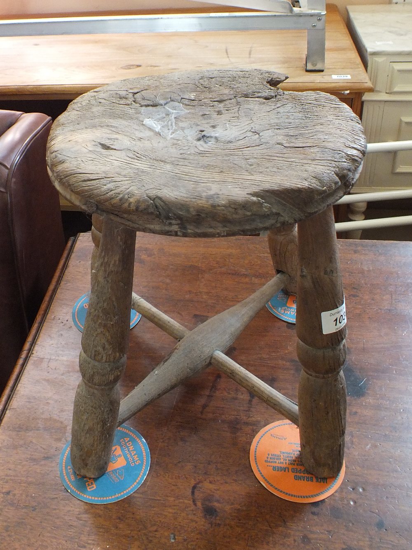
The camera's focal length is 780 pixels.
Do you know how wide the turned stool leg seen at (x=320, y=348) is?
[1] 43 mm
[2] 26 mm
[1]

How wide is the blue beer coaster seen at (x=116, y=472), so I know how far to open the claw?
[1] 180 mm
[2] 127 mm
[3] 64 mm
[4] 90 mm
[4]

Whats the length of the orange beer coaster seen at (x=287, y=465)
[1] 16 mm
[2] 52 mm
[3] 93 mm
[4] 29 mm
[3]

